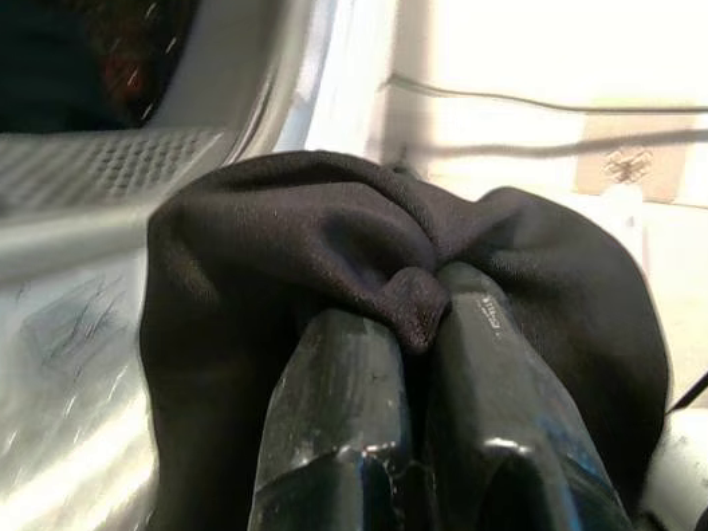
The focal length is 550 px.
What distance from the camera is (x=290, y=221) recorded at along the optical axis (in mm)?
82

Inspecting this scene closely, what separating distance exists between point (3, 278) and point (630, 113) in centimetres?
42.6

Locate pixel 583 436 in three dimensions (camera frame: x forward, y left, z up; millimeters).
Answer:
(62, -26, -19)

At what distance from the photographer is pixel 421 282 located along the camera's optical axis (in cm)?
8.0

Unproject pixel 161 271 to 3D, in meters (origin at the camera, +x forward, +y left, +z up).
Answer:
(0.094, 0.033, -0.001)

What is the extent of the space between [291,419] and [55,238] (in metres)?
0.140

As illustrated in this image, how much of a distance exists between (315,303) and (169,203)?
3.6 centimetres

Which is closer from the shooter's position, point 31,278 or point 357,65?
point 31,278

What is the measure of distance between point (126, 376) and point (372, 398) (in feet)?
0.554

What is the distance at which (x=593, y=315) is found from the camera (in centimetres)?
10.7

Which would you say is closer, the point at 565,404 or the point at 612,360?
the point at 565,404

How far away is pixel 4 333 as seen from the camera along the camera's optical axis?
157 mm

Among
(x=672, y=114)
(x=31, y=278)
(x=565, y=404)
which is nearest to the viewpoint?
(x=565, y=404)

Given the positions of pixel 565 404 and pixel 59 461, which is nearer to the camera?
pixel 565 404

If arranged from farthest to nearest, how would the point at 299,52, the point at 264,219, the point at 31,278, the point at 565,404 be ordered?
1. the point at 299,52
2. the point at 31,278
3. the point at 264,219
4. the point at 565,404

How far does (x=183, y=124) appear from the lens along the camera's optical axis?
0.302 metres

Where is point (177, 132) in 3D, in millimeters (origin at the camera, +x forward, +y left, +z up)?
(259, 85, 64)

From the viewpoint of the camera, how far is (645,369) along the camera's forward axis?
0.107 meters

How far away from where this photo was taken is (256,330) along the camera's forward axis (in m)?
0.091

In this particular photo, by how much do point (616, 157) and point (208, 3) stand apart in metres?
0.321

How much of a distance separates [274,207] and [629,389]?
7.7cm

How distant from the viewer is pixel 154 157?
9.10 inches

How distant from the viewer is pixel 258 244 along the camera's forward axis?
0.084 m
